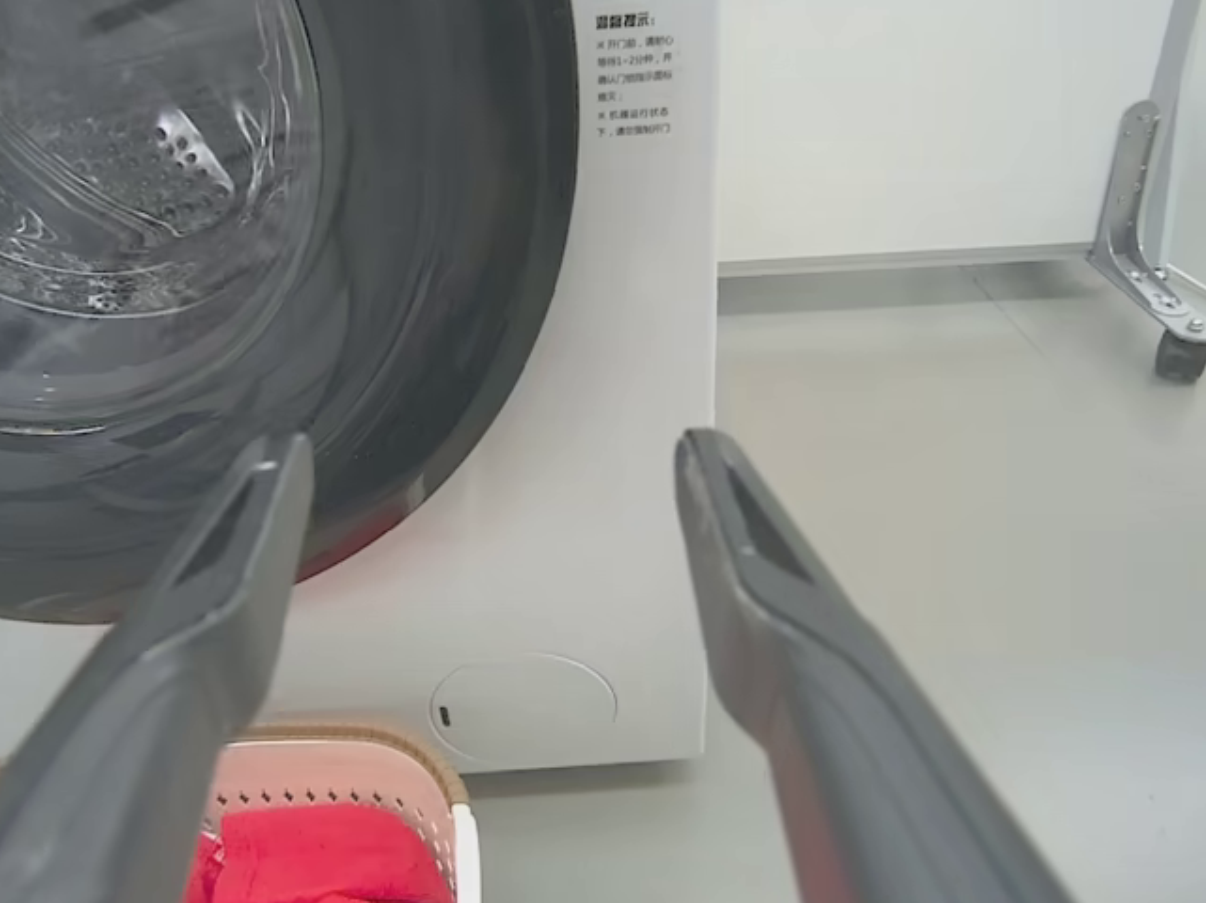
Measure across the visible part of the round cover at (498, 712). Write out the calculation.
True size ≈ 11.7 cm
Edges: (431, 717), (617, 705)
Size in the image = √((617 - 431)² + (717 - 705)²) = 186 px
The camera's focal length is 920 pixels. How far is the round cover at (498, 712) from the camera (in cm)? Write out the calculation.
Distance from the camera = focal length × true size / size in the image = 920 × 11.7 / 186 = 57.9 cm
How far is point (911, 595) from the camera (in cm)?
73.7
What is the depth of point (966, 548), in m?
0.78
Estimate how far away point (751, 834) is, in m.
0.59
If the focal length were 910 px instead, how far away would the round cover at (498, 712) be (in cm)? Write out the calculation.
Distance from the camera = focal length × true size / size in the image = 910 × 11.7 / 186 = 57.2 cm
